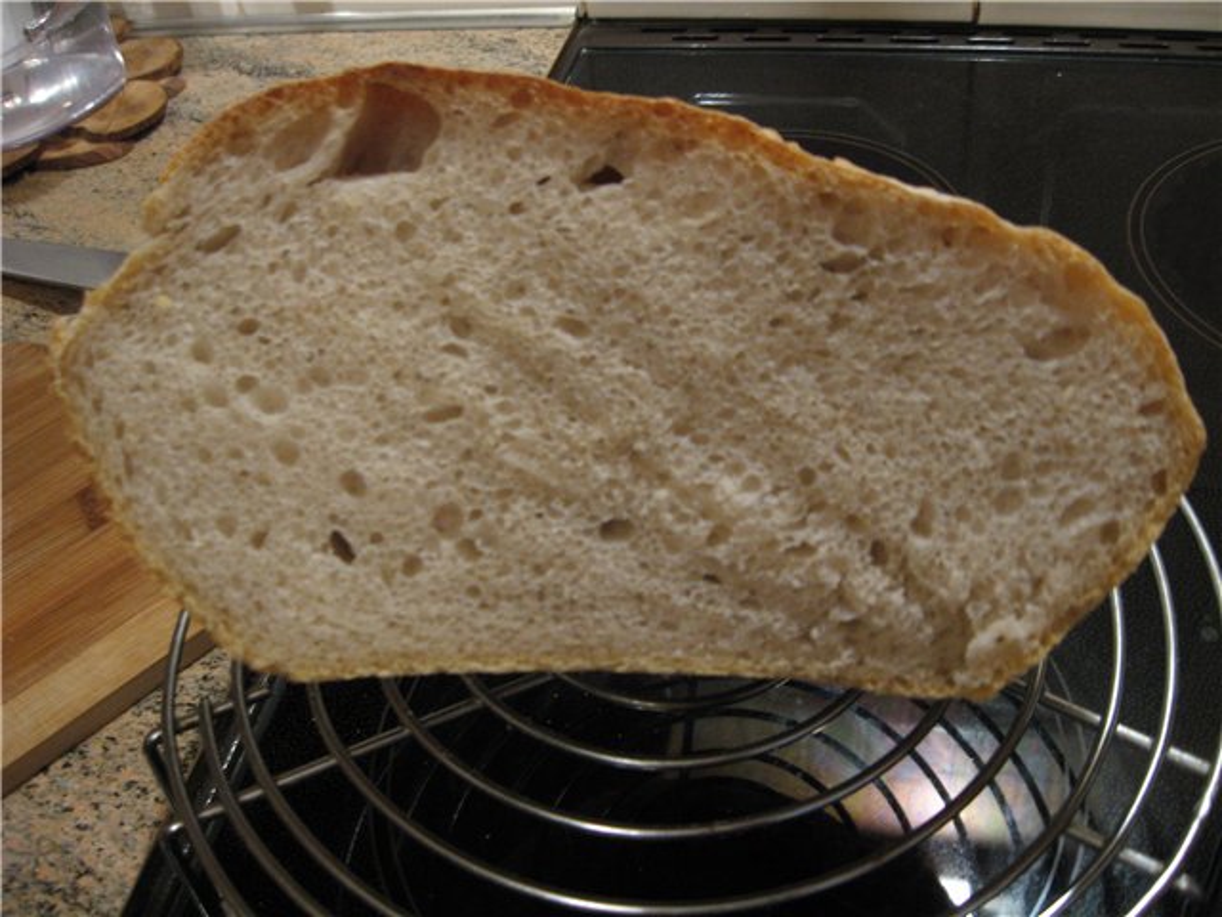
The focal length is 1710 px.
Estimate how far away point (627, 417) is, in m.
0.288
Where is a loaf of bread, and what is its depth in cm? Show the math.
Position in the image: (608, 400)
Edge pixels: (63, 333), (1190, 467)
Span in the image = sqrt((1190 - 63)**2 + (467 - 333)**2) = 1135 px
Real span ~ 19.0 cm
Distance from the camera = focal length * real span / span in the image = 1710 * 19.0 / 1135 = 28.6 cm
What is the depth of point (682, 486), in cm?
29.1
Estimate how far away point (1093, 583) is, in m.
0.287
